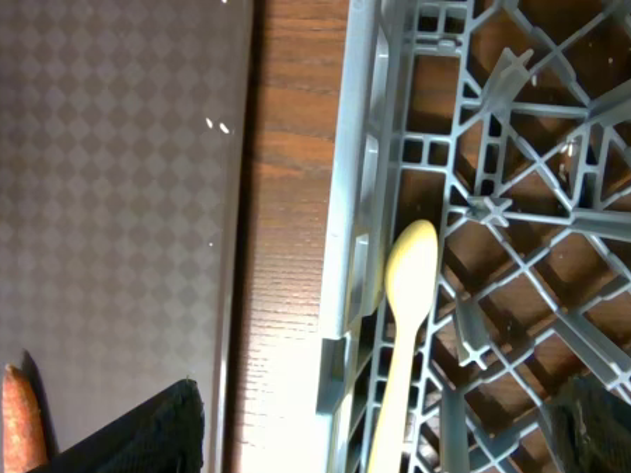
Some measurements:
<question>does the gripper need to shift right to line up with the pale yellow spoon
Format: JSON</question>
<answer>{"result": true}</answer>
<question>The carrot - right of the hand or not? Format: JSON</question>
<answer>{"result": false}</answer>
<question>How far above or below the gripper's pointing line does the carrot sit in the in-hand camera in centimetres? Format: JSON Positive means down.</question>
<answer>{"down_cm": 15.6}</answer>
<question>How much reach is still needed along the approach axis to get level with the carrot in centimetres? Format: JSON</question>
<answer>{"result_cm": 14.5}</answer>
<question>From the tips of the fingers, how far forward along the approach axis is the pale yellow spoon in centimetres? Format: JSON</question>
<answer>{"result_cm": 12.7}</answer>
